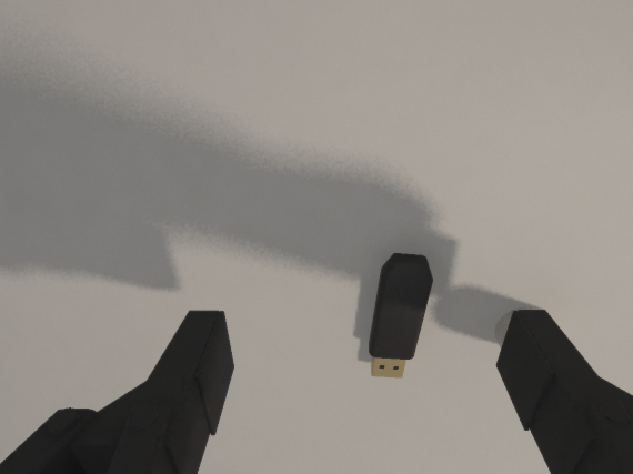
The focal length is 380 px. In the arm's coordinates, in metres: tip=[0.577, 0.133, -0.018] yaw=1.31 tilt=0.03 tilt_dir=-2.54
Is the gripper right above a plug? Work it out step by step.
Plug: at (399, 313)
Where the gripper would land: (365, 285)
Error right in the picture ≈ 0.011 m
Error up in the picture ≈ -0.005 m
Picture right, in the arm's axes = (cos(yaw), sin(yaw)) = (cos(1.31), sin(1.31)) = (0.258, 0.966)
Picture up, in the arm's axes = (-sin(yaw), cos(yaw)) = (-0.966, 0.258)
Move = error right * picture right + error up * picture up = 0.011 * (0.258, 0.966) + (-0.005) * (-0.966, 0.258) = (0.008, 0.009) m
Target = tip + move = (0.577, 0.133) + (0.008, 0.009) = (0.585, 0.142) m
Distance to move = sqrt(0.008^2 + 0.009^2) = 0.012 m
Lined up (within 0.02 m)? 0.012 < 0.02, so yes
